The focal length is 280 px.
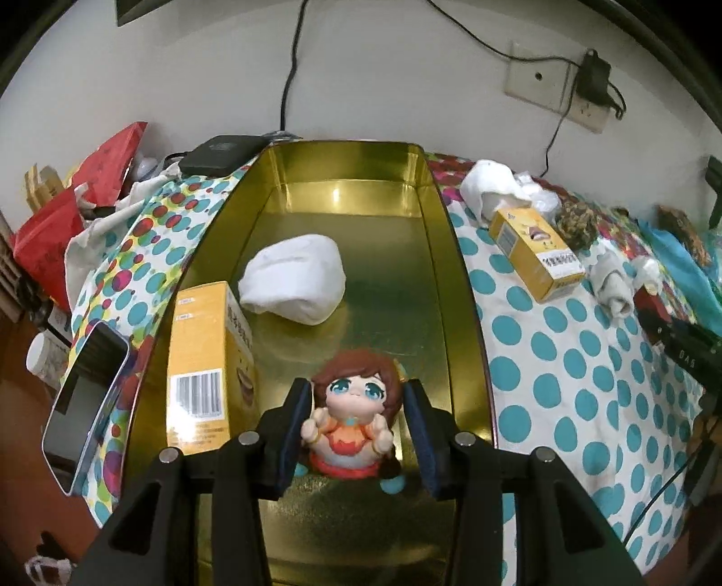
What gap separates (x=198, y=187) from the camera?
287mm

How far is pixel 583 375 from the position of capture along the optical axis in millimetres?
153

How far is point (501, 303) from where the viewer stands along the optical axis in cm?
19.1

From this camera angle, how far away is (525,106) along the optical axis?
0.24 m

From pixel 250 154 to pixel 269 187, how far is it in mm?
131

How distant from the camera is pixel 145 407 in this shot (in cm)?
9.8

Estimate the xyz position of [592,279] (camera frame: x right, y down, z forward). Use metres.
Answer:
(0.234, -0.032, 0.199)

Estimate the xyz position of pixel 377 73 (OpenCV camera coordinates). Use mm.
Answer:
(28, -310, 261)

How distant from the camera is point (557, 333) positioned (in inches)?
6.87

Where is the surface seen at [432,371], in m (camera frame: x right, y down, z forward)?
(0.046, 0.036, 0.160)

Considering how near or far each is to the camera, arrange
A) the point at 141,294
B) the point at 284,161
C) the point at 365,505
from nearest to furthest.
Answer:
the point at 365,505
the point at 141,294
the point at 284,161

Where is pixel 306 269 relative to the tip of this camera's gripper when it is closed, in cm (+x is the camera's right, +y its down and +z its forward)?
(-2.6, -5.7, 1.5)

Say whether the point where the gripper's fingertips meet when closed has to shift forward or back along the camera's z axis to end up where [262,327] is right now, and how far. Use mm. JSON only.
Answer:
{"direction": "forward", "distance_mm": 47}

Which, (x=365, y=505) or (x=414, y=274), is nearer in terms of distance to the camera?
(x=365, y=505)

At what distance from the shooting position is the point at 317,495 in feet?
0.40

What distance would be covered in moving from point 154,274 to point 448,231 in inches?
10.08

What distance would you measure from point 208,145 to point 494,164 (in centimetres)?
39.2

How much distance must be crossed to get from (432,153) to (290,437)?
0.39 metres

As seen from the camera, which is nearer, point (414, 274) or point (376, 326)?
point (376, 326)

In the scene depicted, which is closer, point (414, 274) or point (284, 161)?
point (414, 274)

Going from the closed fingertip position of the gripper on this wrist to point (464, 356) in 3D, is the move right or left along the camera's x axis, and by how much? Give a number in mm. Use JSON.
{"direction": "right", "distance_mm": 55}

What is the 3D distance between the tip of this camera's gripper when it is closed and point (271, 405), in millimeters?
55

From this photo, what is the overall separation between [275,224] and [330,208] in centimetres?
5.4

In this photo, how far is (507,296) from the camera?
0.20 m

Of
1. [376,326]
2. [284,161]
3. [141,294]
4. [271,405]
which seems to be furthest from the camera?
[284,161]

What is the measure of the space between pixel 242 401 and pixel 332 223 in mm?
175

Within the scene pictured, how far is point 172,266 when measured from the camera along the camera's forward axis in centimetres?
21.6
